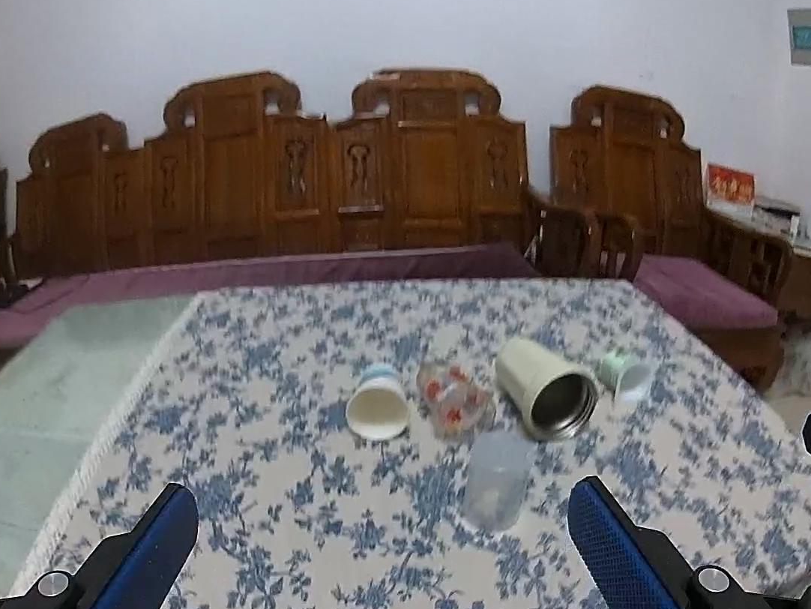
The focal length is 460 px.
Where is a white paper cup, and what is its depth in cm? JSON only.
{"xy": [378, 412], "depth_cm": 52.7}
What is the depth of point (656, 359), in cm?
67.9
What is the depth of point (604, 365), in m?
0.60
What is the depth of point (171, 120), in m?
1.43
